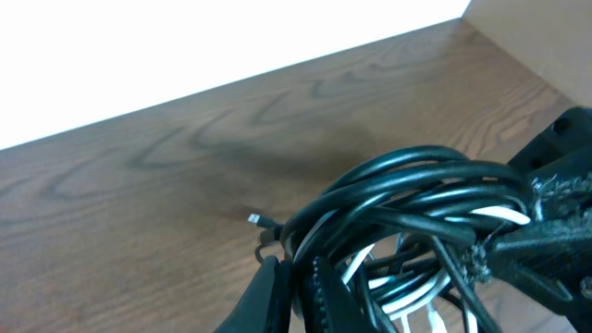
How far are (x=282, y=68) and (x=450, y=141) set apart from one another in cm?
35.4

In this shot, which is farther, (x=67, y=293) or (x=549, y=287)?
(x=67, y=293)

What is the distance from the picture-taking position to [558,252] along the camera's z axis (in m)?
0.105

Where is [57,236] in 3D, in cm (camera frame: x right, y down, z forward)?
(-30.3, 8.8, 37.4)

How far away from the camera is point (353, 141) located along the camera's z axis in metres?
0.530

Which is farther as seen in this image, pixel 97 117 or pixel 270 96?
pixel 270 96

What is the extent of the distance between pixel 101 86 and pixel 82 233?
0.691ft

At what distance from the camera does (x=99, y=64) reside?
0.410 m

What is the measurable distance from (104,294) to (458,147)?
59.6 centimetres

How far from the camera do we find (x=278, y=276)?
3.34 inches

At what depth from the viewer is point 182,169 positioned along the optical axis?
0.451m

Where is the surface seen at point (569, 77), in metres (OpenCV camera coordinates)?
(0.623, -0.206, 0.682)

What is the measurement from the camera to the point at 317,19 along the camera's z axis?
22.18 inches

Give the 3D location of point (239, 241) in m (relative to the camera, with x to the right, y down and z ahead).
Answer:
(-0.079, 0.101, 0.405)

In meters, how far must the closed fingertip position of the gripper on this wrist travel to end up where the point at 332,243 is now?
0.015

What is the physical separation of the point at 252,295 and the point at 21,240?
0.448m

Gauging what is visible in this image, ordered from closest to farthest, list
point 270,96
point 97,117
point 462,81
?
point 97,117 < point 270,96 < point 462,81

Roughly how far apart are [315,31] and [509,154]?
1.441 ft

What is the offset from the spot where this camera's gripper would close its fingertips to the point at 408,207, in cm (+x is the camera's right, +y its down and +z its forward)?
(3.6, -2.1, 0.1)

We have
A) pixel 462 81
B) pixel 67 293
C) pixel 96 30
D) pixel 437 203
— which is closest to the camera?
pixel 437 203

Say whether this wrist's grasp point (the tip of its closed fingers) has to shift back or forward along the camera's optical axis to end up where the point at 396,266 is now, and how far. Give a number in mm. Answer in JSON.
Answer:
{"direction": "forward", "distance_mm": 27}

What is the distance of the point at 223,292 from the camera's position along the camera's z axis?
0.368 metres

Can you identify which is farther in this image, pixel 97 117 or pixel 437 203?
pixel 97 117

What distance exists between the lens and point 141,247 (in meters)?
0.382

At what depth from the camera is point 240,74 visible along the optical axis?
1.843ft

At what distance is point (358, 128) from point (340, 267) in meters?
0.468

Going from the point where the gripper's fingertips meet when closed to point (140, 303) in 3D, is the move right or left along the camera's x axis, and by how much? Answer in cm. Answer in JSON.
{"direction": "left", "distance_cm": 18.3}
